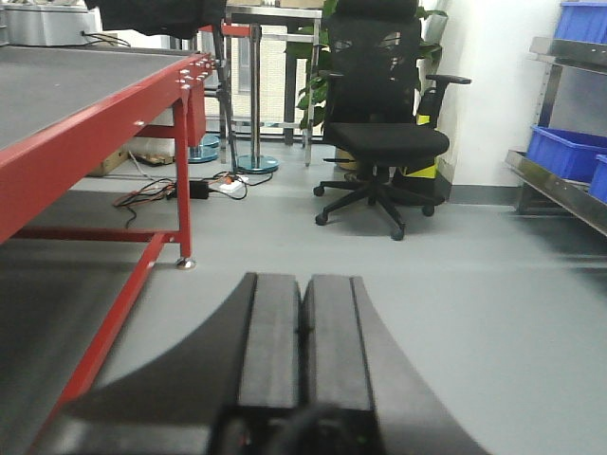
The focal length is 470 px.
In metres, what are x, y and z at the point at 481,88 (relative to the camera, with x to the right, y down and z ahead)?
(0.939, -0.583, 2.382)

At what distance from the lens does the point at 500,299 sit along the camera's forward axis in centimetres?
173.4

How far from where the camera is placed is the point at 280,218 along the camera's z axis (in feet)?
7.64

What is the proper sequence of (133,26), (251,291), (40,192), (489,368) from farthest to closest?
(133,26)
(489,368)
(40,192)
(251,291)

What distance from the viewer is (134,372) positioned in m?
0.08

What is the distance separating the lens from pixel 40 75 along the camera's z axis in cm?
122.5

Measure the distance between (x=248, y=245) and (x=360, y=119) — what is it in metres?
0.91

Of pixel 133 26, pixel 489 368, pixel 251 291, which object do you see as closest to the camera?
pixel 251 291

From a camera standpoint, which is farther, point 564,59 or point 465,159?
point 465,159

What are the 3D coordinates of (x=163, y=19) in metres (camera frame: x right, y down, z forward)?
(-0.505, -0.708, 1.807)

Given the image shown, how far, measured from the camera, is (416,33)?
2.36 m

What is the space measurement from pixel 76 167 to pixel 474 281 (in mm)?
1542

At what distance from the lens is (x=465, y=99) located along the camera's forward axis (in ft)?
7.90

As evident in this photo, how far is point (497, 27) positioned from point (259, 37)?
4.189 feet

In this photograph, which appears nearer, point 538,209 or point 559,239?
point 559,239

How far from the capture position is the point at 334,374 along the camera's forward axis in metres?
0.08

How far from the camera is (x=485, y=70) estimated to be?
235.1cm

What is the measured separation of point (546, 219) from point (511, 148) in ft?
1.33

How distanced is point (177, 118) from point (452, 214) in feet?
5.00

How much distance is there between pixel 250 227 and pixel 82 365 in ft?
3.80

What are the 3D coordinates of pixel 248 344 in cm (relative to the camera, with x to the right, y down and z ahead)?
(-0.9, 2.7, 8.9)

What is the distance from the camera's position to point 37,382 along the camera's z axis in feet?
4.18
